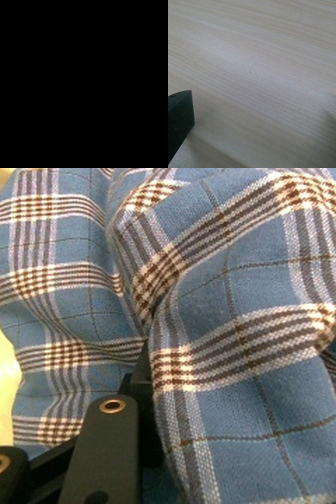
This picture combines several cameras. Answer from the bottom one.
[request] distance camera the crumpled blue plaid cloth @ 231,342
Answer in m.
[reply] It's about 0.062 metres away.
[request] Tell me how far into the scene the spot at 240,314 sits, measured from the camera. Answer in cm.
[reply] Roughly 6.1 centimetres from the viewpoint.
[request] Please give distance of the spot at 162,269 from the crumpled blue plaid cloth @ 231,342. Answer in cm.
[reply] Roughly 2.9 centimetres.
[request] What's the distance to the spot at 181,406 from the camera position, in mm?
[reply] That's 64 millimetres.
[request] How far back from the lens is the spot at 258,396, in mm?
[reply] It's about 61 millimetres away.
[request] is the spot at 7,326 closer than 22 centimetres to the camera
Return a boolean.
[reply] true
